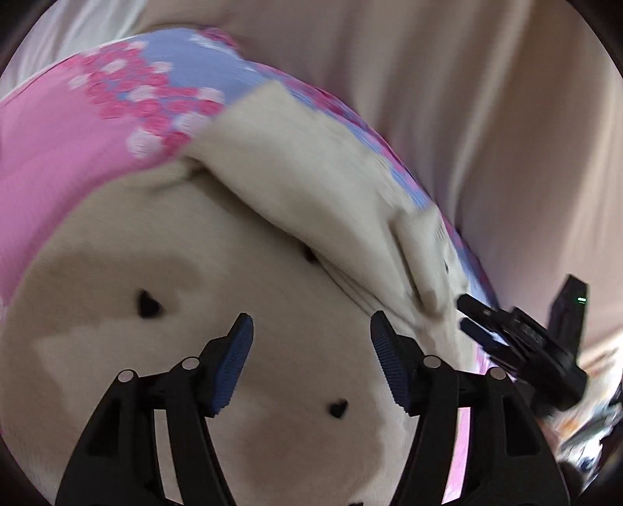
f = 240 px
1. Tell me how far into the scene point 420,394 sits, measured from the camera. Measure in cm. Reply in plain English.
Point 420,394 has a depth from the camera of 6.7 cm.
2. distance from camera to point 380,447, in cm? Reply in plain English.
Along the camera's viewing axis, point 380,447 is 18.1 cm out.
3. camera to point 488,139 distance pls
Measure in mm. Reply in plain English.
The depth of point 488,139 is 293 mm.
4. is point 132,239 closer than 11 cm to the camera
No
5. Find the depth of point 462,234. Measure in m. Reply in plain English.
Point 462,234 appears at a camera distance of 0.479 m.
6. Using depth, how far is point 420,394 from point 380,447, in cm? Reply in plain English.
The direct distance between point 420,394 and point 380,447 works out to 19.3 cm.
